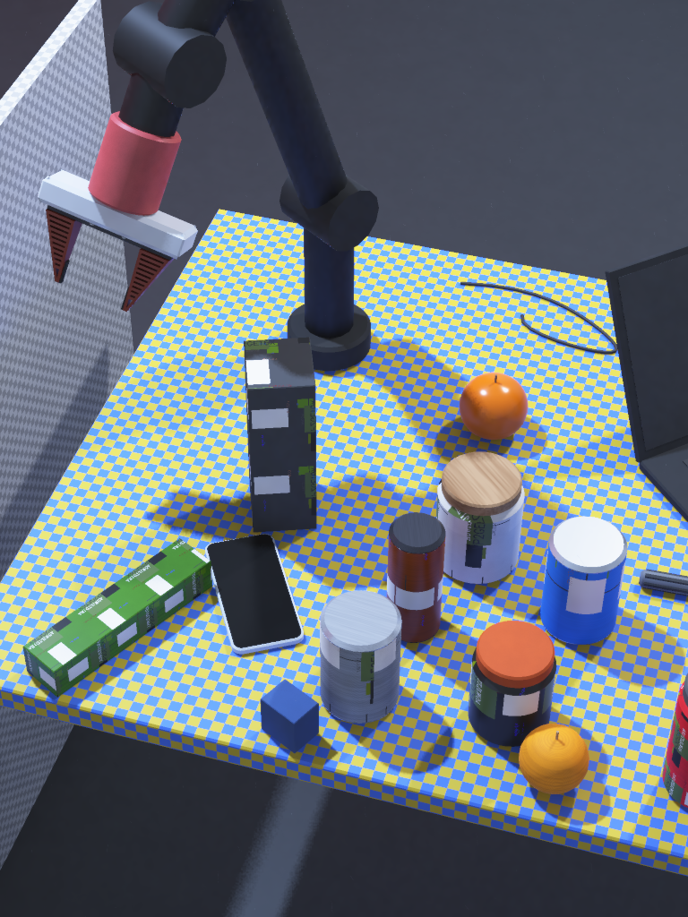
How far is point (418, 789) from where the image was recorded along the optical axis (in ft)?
5.51

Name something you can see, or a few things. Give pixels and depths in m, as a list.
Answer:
- box [117, 617]: 1.777 m

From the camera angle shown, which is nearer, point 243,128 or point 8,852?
point 8,852

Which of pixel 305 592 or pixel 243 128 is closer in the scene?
pixel 305 592

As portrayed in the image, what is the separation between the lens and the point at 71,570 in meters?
1.87

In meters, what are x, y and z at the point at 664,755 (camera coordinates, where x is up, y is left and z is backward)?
(-0.273, -0.294, -1.710)

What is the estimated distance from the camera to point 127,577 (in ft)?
5.96

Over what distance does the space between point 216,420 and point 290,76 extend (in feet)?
1.35

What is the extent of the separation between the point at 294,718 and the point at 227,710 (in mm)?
90

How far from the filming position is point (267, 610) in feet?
5.99

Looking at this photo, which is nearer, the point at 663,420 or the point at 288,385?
the point at 288,385

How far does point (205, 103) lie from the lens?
148.48 inches

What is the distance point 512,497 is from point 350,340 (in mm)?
366

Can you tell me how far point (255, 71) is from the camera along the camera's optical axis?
1794 mm

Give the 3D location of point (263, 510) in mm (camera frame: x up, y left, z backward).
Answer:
(-53, 81, -1891)

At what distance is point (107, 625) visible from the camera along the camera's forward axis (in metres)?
1.77

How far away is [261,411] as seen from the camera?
179.7 centimetres

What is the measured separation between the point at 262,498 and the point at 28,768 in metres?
0.78
